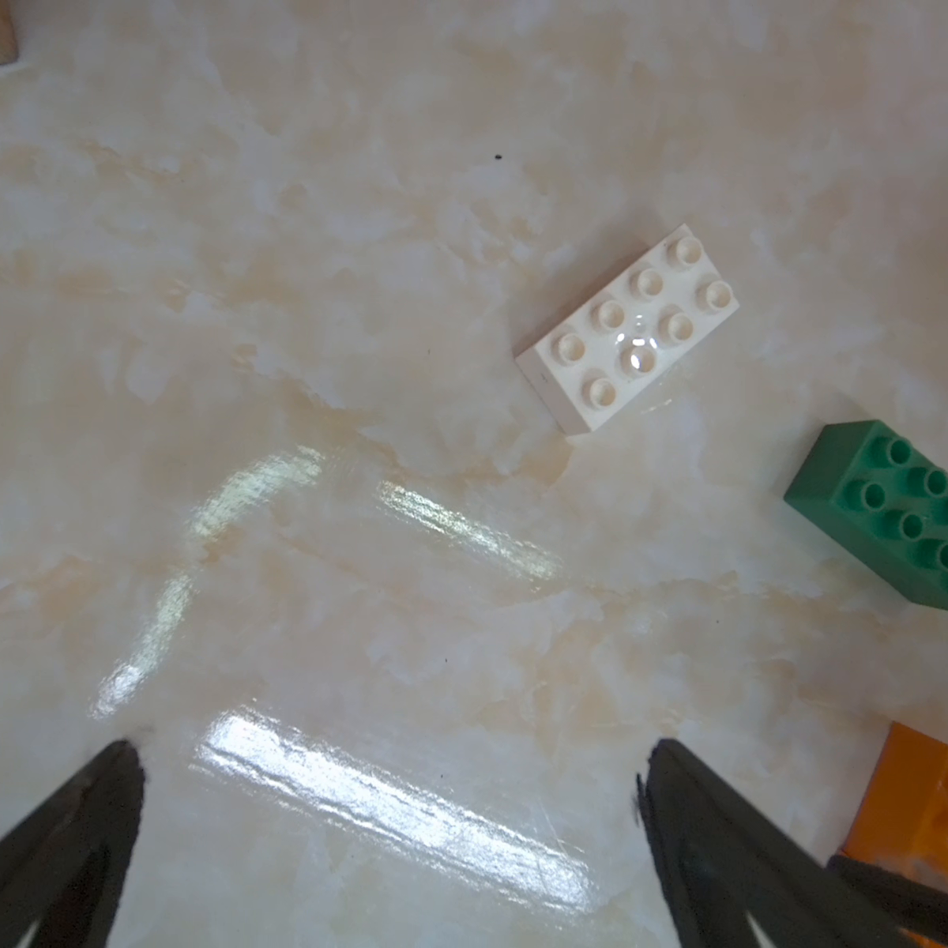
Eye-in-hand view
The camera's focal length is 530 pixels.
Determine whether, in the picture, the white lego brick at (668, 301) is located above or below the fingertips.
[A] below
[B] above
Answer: B
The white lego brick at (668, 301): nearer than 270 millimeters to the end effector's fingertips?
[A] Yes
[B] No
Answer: A
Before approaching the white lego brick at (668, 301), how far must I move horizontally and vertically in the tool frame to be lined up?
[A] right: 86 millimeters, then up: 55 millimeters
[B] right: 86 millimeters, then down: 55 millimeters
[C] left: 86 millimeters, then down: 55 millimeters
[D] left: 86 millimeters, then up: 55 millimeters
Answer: A
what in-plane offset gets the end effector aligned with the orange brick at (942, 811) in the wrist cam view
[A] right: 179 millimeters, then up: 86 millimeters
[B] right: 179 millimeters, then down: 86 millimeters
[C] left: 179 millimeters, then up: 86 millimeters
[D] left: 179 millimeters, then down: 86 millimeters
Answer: B
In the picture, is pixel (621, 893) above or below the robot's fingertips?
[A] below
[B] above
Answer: A
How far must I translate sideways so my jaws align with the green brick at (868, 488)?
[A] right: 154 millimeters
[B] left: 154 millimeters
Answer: A
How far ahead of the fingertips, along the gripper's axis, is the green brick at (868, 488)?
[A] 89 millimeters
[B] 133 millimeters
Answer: A
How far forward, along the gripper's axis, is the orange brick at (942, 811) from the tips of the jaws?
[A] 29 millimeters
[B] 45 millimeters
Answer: B
